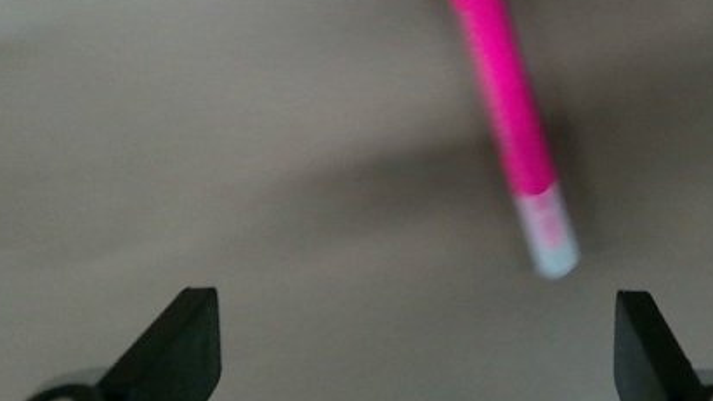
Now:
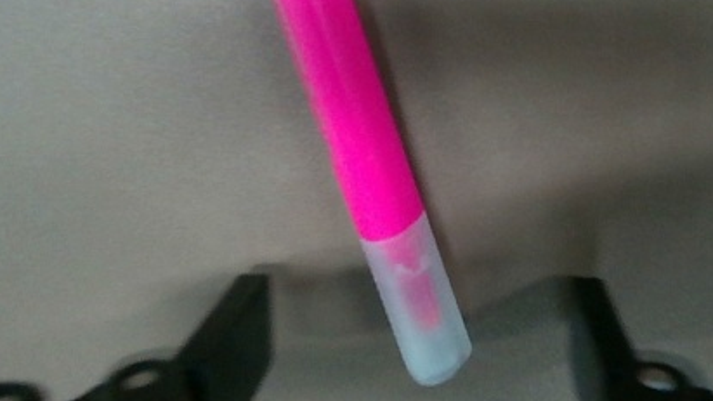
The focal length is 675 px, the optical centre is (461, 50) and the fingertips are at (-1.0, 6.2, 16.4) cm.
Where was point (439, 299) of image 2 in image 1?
[562, 230]
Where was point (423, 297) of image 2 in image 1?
[552, 228]
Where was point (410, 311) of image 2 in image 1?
[543, 236]
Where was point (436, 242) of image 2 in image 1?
[563, 197]
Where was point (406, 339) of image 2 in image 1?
[540, 251]
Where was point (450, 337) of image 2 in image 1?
[567, 252]
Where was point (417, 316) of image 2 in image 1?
[547, 239]
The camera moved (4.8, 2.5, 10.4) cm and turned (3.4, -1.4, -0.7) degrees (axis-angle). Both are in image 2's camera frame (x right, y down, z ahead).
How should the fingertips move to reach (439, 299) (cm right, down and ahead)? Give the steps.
Match in image 1: (562, 230)
Lens distortion: small
With the camera's turn undone = (562, 230) rotated by (-3.4, 1.4, 0.7) degrees = (578, 276)
Parallax in x = 578 − 439 = 139 px
Pixels from centre = 578 − 461 = 117 px
Depth = (focal length × move right − pixels from centre × move ahead) ÷ parallax = (675 × 4.8 − 117 × 10.4) ÷ 139 = (3240 − 1216.8) ÷ 139 = 2023.2 ÷ 139 = 14.6 cm
Right of the camera = (x − centre x) × depth ÷ focal length = (439 − 461) × 14.6 ÷ 675 = -0.5 cm
Down from the camera = (y − centre y) × depth ÷ focal length = (299 − 50) × 14.6 ÷ 675 = 5.4 cm
Offset = (right, down, depth) − fingertips = (-0.5, 5.4, 14.6) − (-1.0, 6.2, 16.4) = (0.5, -0.8, -1.8) cm
Is that point where the fingertips would close? maybe
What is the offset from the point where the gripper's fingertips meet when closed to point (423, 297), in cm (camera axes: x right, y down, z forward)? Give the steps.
Match in image 1: (552, 228)
Lens distortion: small
With the camera's turn undone = (552, 228) rotated by (-3.4, 1.4, 0.7) degrees = (568, 274)
Parallax in x = 568 − 423 = 145 px
Pixels from centre = 568 − 461 = 107 px
Depth = (focal length × move right − pixels from centre × move ahead) ÷ parallax = (675 × 4.8 − 107 × 10.4) ÷ 145 = (3240 − 1112.8) ÷ 145 = 2127.2 ÷ 145 = 14.7 cm
Right of the camera = (x − centre x) × depth ÷ focal length = (423 − 461) × 14.7 ÷ 675 = -0.8 cm
Down from the camera = (y − centre y) × depth ÷ focal length = (297 − 50) × 14.7 ÷ 675 = 5.4 cm
Offset = (right, down, depth) − fingertips = (-0.8, 5.4, 14.7) − (-1.0, 6.2, 16.4) = (0.2, -0.8, -1.7) cm
Is that point where the fingertips would close? yes
